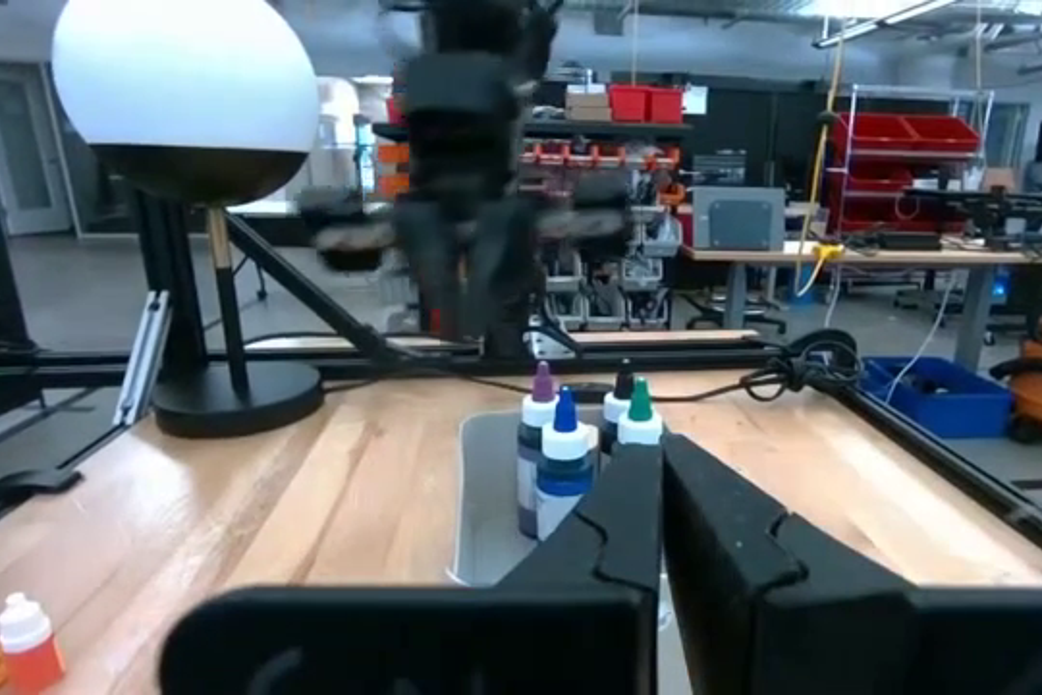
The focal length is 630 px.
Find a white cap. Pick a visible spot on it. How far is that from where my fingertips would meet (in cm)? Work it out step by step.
Where the fingertips would meet: at (657, 458), depth ≈ 10.9 cm
White cap: at (26, 628), depth ≈ 29.7 cm
Forward = object depth − fingertip depth = 29.7 − 10.9 = 18.8 cm
Right of the fingertips ≈ -28.2 cm
Down from the fingertips ≈ 11.3 cm
Distance = √(forward² + right² + down²) = √(18.8² + (-28.2)² + 11.3²) = 35.7 cm
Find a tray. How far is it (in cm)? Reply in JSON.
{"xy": [493, 547], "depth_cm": 41.8}
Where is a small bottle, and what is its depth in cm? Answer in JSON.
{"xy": [541, 402], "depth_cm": 40.6}
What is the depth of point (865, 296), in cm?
421.4
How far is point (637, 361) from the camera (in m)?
0.77
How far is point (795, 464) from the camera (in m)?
0.55
